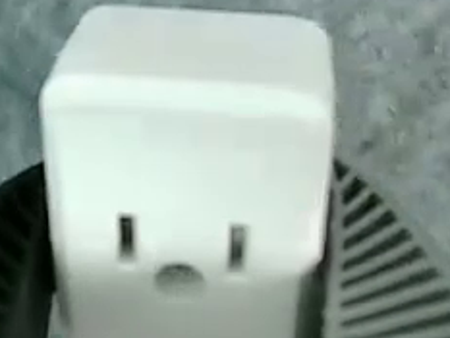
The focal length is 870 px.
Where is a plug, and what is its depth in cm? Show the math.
Location: (186, 118)
Edge pixels: (51, 220), (323, 236)
Apparent span = √((323 − 51)² + (236 − 220)²) = 272 px
Real span ≈ 3.2 cm
Distance = focal length × real span / apparent span = 870 × 3.2 / 272 = 10.2 cm
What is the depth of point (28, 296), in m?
0.10
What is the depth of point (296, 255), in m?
0.10
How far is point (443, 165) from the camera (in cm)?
14.8
